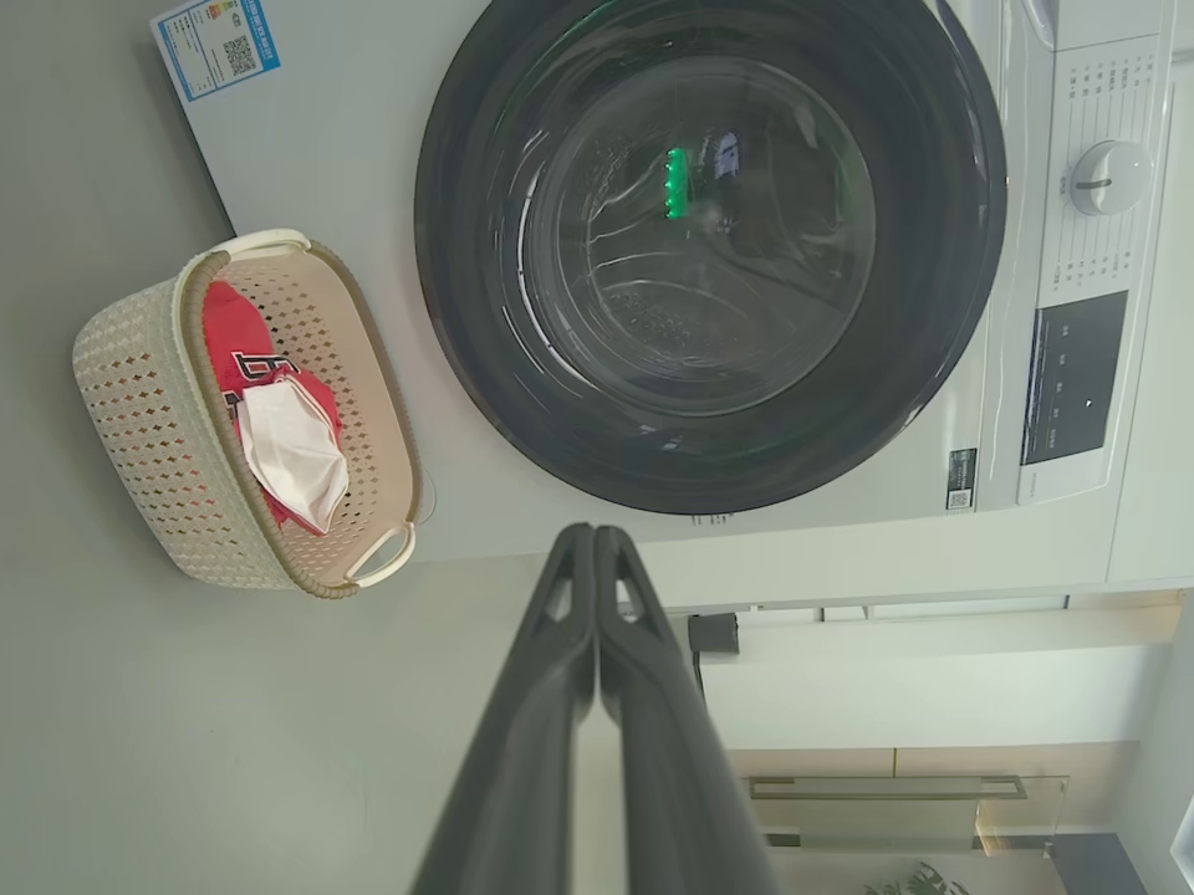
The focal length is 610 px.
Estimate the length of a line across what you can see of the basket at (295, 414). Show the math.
Physical size ≈ 23.6 cm
Opposite edges: (130, 493), (386, 372)
Size in the image = √((386 − 130)² + (493 − 372)²) = 283 px
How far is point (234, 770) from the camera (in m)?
0.527
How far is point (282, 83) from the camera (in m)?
0.488
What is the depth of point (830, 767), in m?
3.637
